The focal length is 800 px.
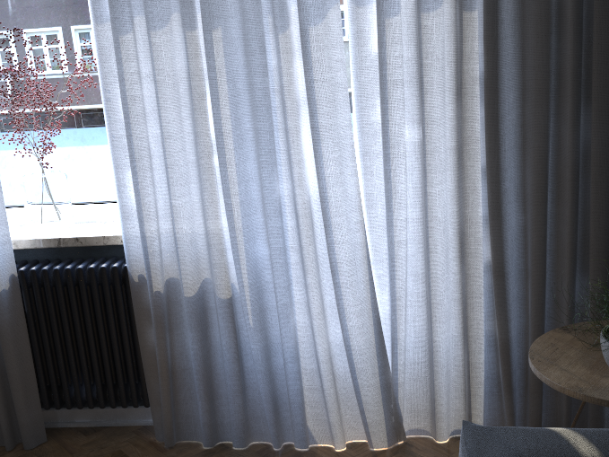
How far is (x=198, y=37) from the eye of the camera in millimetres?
2733

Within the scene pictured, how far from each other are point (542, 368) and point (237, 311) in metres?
1.23

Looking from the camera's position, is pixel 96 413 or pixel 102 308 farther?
pixel 96 413

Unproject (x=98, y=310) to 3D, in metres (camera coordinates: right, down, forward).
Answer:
(-0.80, 0.32, 3.10)

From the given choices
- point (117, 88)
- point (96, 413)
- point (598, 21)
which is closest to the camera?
point (598, 21)

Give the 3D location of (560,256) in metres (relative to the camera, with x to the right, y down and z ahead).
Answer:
(0.91, 0.10, 2.81)

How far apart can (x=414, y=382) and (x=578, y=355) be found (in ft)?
2.87

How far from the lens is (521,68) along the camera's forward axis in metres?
2.69

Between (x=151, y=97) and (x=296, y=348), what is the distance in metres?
1.05

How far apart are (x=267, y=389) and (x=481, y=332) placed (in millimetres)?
831

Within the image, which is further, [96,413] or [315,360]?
[96,413]

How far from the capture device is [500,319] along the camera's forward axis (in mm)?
2860

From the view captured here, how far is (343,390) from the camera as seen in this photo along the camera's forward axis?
3.03 meters

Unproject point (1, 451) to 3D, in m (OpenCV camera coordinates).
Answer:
(-1.23, 0.90, 3.24)

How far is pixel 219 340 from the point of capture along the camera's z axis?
3.04m

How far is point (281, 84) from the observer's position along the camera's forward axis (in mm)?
2726

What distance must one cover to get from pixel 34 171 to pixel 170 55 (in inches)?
38.0

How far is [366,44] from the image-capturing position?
271 centimetres

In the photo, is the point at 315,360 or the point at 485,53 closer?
the point at 485,53

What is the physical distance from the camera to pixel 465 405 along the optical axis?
9.85 feet

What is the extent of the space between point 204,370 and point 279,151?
89 cm

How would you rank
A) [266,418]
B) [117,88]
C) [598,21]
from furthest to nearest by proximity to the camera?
[266,418] > [117,88] > [598,21]

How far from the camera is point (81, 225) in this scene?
10.9 feet
